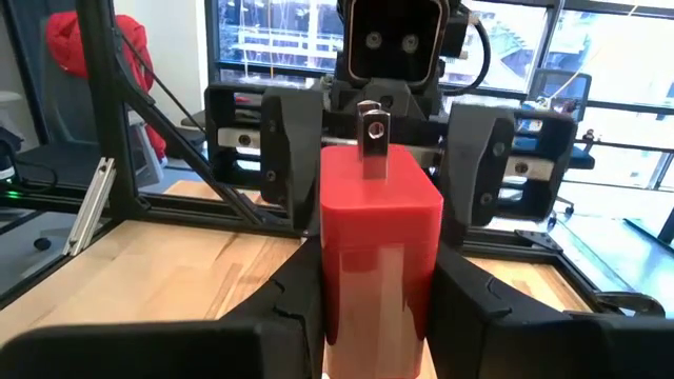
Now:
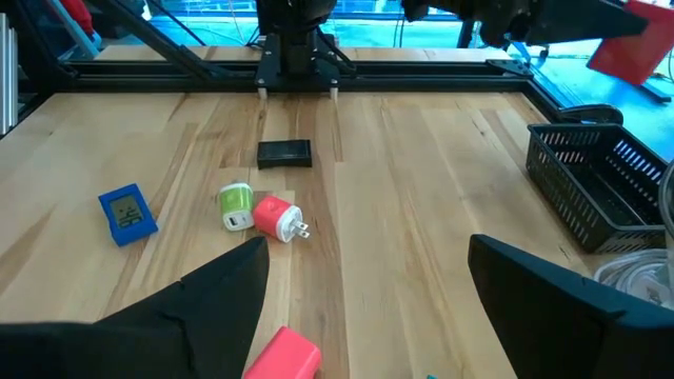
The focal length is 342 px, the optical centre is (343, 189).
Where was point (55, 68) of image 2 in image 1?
[133, 200]
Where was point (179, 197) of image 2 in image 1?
hidden
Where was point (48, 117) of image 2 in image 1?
[115, 242]
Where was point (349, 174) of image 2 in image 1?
hidden
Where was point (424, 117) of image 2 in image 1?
hidden
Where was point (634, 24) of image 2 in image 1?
moved
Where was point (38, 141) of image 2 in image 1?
[100, 265]
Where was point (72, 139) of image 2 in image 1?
[129, 266]
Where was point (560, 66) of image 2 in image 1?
[588, 226]
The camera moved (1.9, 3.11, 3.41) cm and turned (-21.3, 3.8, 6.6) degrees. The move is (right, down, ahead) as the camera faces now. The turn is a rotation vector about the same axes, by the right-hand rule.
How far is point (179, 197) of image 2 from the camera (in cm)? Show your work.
In image 1: hidden, so can't triangulate
Estimated depth ≈ 34.9 cm
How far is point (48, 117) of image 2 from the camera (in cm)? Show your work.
In image 1: (115, 242)
Lens distortion: small
Without the rotation = (115, 242) rotated by (21.3, -3.8, -6.6) degrees = (82, 142)
Disparity in x = 82 − 48 = 34 px
Pixels from centre = 82 − 343 = -261 px
Depth = (focal length × move right − pixels from centre × move ahead) ÷ disparity = (342 × 1.9 − (-261) × 3.41) ÷ 34 = (649.8 − (-890.01)) ÷ 34 = 1539.81 ÷ 34 = 45.3 cm
